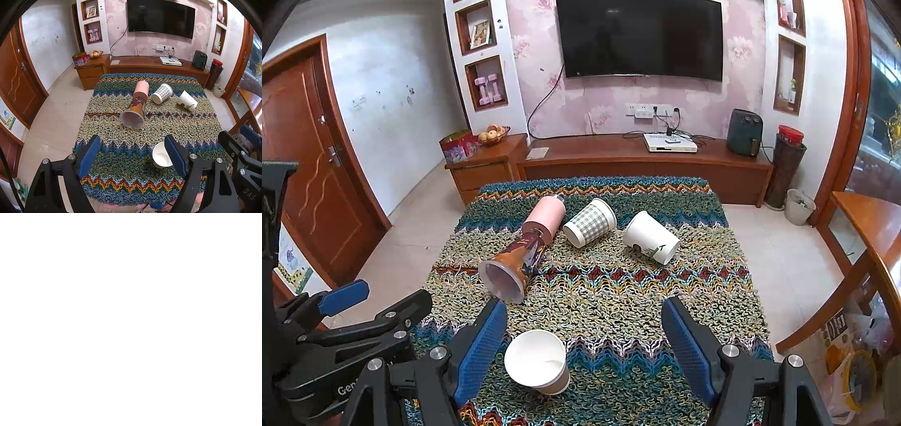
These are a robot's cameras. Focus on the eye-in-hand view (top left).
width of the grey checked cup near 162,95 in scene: 0.060 meters
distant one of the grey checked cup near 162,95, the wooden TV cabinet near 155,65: the wooden TV cabinet
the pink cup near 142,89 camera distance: 0.430 meters
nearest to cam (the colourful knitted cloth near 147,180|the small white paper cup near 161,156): the colourful knitted cloth
